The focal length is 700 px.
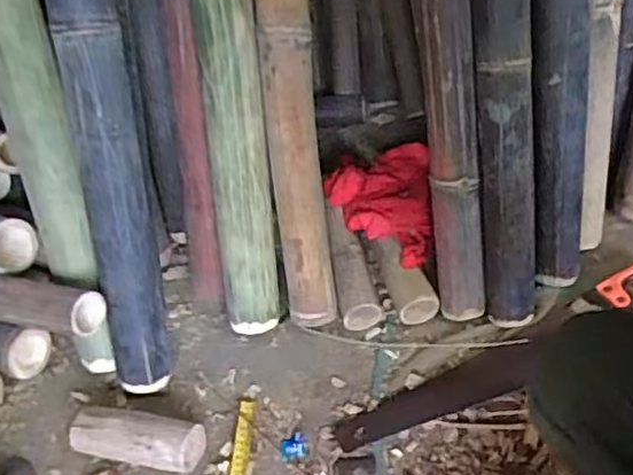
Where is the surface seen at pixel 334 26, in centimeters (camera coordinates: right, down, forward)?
(3.7, -36.0, 123.6)

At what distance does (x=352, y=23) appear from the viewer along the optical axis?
4.026 ft

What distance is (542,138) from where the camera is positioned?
841 mm

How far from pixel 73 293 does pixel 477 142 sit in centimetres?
50.1

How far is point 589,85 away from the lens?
2.722 ft

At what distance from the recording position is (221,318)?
1.02 meters

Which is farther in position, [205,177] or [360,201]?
[360,201]

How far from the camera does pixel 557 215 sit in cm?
89.4

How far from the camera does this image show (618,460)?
1.323ft

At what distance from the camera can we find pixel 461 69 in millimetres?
798

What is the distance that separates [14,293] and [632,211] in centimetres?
81.7

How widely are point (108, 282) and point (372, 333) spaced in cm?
33.6

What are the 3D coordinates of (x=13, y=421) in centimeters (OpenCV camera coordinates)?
(-38.5, 23.9, 95.5)

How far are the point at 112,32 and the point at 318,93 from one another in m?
0.50

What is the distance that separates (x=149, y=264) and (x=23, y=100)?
224mm

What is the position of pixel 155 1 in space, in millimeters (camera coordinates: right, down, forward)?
(-190, -285, 906)

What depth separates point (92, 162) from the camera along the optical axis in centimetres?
82.4

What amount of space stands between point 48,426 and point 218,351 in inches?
8.96

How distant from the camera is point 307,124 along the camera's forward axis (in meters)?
0.86
